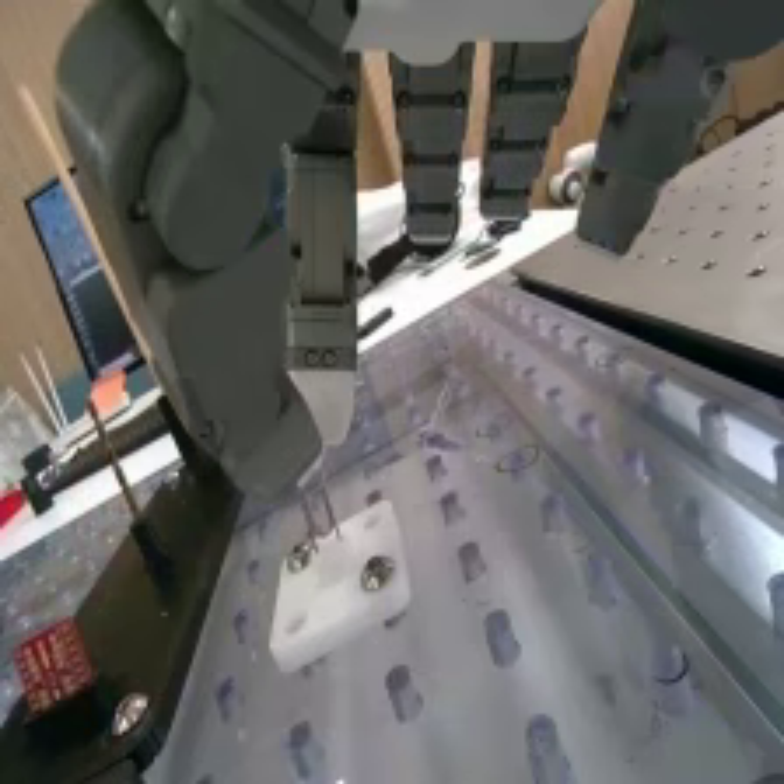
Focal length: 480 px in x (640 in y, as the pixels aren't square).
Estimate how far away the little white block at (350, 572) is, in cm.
13.1
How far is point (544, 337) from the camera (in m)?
0.23
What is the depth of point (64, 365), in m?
2.59
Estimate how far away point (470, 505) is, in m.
0.15
